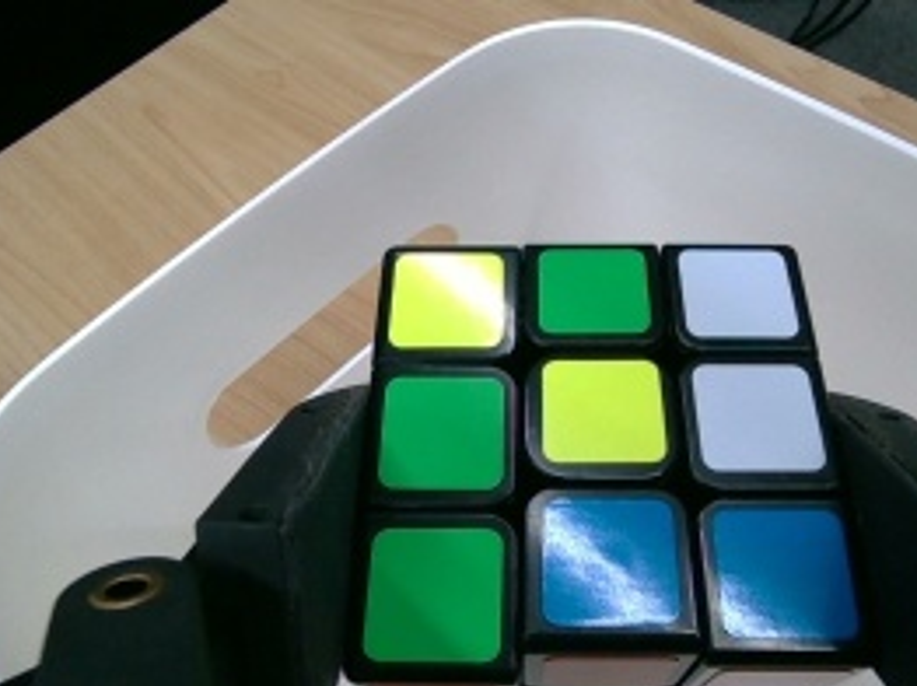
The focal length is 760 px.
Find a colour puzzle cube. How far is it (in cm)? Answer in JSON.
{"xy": [607, 572], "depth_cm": 8.4}
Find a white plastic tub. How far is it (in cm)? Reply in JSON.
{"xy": [586, 131], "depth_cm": 19.7}
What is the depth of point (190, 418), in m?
0.174
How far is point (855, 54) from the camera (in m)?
1.272
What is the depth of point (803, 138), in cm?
16.3
